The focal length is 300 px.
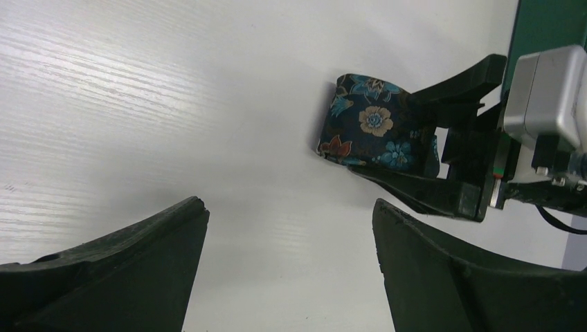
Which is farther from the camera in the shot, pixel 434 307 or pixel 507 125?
pixel 507 125

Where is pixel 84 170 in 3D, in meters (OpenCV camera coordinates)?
(-0.133, 0.001, 0.186)

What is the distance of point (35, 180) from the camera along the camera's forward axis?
17.4 centimetres

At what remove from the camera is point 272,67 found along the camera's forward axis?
0.243 meters

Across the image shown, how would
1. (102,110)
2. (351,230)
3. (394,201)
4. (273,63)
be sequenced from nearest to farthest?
(102,110) → (273,63) → (351,230) → (394,201)

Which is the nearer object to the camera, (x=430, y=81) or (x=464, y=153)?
(x=464, y=153)

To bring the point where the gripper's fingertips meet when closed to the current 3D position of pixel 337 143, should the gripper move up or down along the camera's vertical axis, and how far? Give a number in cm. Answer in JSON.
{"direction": "up", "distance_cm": 3.7}

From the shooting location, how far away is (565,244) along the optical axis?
634 mm

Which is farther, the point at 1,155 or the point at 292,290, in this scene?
the point at 292,290

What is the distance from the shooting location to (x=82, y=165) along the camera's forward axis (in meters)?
0.185

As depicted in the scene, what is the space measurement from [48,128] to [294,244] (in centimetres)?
19.8

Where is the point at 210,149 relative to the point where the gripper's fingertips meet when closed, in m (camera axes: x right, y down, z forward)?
(-0.061, -0.031, 0.075)

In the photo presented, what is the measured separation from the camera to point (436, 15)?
13.29 inches

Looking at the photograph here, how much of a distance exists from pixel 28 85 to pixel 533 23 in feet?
1.795

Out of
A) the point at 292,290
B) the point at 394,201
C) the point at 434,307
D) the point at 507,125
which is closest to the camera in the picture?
the point at 434,307

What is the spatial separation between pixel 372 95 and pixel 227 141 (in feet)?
0.388

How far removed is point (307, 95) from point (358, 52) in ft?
0.236

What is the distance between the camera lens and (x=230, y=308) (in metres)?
0.249

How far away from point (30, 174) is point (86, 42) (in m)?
0.085

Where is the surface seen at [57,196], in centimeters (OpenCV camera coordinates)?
(-14.6, 1.7, 18.1)

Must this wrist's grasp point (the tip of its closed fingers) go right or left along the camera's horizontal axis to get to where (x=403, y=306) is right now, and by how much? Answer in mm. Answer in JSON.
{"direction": "right", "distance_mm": 41}

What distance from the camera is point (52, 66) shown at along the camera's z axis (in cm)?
17.3

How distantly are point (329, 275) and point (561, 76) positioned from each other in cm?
23.9

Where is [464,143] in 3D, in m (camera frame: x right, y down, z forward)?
(0.133, -0.021, 0.237)

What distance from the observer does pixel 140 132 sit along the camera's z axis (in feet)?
0.655

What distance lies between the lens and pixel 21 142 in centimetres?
16.9

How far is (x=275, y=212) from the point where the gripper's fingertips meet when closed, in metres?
0.113
